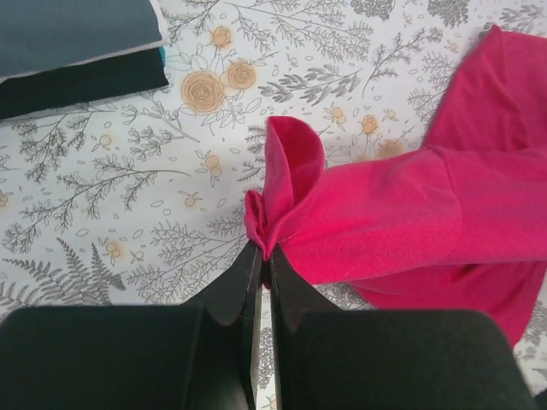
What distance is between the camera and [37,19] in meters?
0.21

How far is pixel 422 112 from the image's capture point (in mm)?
371

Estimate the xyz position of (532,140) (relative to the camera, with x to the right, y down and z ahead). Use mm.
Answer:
(320, -81, 398)

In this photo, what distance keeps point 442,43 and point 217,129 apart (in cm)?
27.8

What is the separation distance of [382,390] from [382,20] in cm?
41.0

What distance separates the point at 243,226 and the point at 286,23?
0.21 m

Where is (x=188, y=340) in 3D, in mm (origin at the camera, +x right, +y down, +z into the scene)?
(-7, 12, 31)

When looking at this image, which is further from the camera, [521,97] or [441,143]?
[521,97]

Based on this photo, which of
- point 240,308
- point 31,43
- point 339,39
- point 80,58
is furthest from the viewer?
point 339,39

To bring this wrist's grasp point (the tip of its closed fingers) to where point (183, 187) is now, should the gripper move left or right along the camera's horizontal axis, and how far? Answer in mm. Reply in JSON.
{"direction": "left", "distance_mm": 75}

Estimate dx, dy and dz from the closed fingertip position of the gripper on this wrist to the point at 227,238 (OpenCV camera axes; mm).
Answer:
(-36, 11, 169)

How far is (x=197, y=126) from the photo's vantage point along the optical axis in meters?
0.31

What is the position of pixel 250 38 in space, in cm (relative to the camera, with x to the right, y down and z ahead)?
(-1.5, -16.4, 32.2)

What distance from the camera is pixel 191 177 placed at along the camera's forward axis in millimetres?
309

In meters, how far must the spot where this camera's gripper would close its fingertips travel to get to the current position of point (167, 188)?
0.18

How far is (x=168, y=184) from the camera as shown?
0.998 feet

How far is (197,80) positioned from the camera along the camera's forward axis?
31.0cm

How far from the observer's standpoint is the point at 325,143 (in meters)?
0.34

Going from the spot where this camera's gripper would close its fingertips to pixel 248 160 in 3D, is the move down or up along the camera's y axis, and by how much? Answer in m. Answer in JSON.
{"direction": "up", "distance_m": 0.064}

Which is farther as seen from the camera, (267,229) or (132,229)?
(132,229)

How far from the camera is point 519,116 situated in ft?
1.28

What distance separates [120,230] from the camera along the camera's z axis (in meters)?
0.29

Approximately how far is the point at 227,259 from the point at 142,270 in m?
0.08

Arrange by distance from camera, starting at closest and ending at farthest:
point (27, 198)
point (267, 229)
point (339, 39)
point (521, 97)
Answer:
point (267, 229) → point (27, 198) → point (339, 39) → point (521, 97)

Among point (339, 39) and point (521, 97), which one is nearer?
point (339, 39)

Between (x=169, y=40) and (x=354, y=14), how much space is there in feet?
0.63

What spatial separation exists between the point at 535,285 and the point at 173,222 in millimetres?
434
